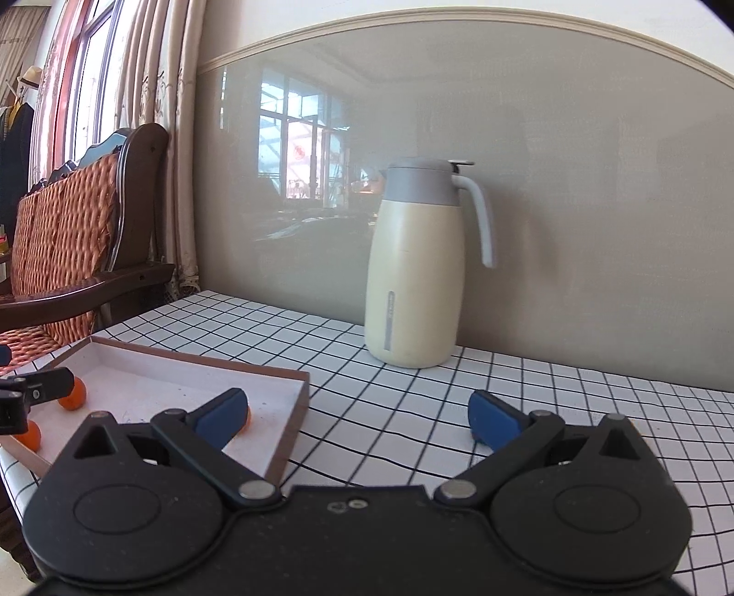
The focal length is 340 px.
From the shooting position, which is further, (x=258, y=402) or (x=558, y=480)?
(x=258, y=402)

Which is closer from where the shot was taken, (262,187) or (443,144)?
(443,144)

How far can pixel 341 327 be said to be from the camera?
57.2cm

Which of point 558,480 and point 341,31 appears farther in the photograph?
point 341,31

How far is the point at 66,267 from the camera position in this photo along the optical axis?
67.5cm

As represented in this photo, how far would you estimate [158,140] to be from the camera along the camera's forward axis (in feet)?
2.013

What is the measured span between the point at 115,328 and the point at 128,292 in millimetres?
119

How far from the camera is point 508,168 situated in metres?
0.444

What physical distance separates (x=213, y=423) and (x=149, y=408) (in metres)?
0.301

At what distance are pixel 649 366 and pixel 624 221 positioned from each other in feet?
0.802

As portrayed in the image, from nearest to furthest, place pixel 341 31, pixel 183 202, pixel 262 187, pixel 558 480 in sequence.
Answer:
pixel 558 480 < pixel 341 31 < pixel 262 187 < pixel 183 202

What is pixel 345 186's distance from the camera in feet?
1.847

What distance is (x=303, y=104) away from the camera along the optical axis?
0.548 metres

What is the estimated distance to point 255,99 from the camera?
0.582 meters

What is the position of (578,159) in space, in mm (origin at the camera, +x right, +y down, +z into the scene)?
(322, -224, 392)

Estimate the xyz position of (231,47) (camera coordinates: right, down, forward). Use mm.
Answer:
(-302, -623, 585)

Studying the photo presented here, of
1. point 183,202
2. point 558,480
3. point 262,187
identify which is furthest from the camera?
point 183,202

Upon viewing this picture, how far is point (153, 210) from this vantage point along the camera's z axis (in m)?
0.662

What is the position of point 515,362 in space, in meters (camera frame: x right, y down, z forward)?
(0.231, 0.076, 0.466)

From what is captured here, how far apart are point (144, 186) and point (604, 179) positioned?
2.881 ft

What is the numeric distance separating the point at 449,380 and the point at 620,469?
0.382m

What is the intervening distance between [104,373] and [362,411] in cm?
34.9

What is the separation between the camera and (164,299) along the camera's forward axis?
0.731 meters
